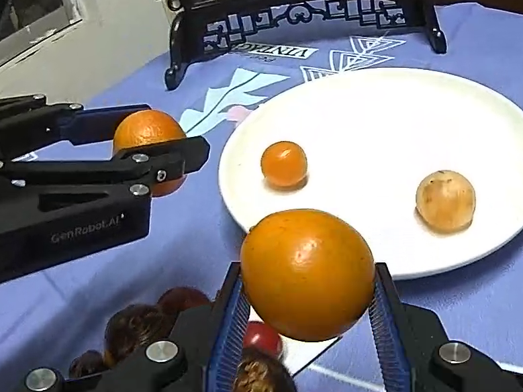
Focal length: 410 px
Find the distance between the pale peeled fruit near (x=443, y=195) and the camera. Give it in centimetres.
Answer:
25.8 centimetres
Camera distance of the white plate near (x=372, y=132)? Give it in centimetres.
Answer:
37.7 centimetres
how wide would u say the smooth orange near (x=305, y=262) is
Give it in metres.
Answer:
0.035 metres
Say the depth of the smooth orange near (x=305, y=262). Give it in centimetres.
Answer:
10.0 centimetres
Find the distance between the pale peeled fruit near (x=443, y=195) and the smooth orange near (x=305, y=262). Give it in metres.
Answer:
0.180 metres
